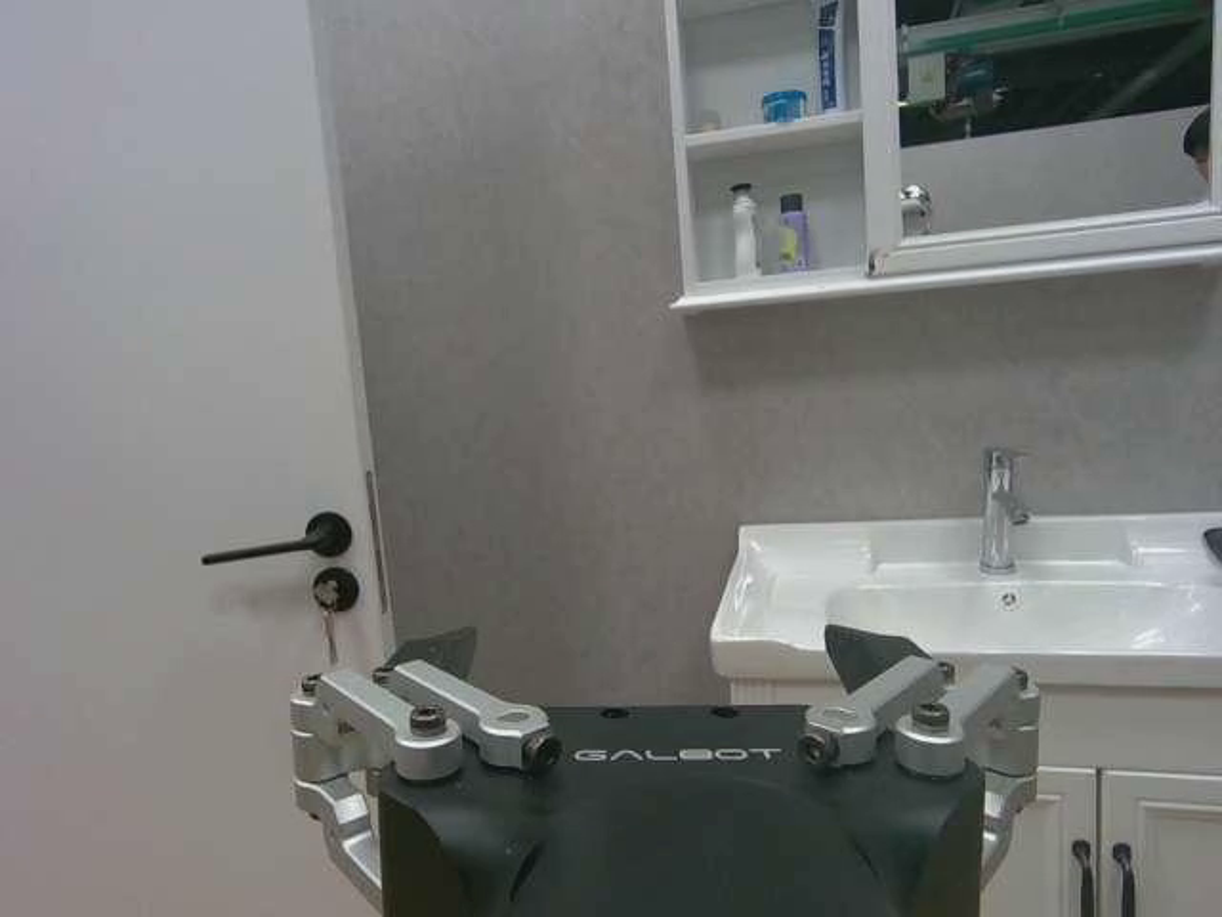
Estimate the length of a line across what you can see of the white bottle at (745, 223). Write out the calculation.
Actual span ≈ 14.2 cm
Edge pixels: (744, 184), (748, 275)
Span in pixels = √((748 − 744)² + (275 − 184)²) = 91 px
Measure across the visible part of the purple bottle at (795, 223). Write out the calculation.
Actual span ≈ 11.5 cm
Edge pixels: (795, 193), (795, 270)
Span in pixels = 270 − 193 = 77 px
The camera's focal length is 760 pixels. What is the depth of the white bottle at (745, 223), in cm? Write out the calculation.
Distance = focal length × actual span / span in pixels = 760 × 14.2 / 91 = 118.6 cm
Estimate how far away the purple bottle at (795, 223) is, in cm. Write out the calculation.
Distance = focal length × actual span / span in pixels = 760 × 11.5 / 77 = 113.5 cm
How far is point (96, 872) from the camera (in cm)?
93.3
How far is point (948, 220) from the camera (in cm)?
108.1
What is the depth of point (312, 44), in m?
0.77
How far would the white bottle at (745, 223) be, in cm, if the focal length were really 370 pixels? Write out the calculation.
Distance = focal length × actual span / span in pixels = 370 × 14.2 / 91 = 57.7 cm
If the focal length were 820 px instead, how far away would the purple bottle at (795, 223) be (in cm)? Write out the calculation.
Distance = focal length × actual span / span in pixels = 820 × 11.5 / 77 = 122.5 cm
